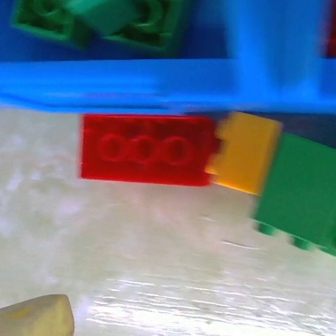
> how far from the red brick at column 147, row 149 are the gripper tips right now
Approx. 9.1 cm
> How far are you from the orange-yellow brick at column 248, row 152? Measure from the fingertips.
Approx. 6.9 cm
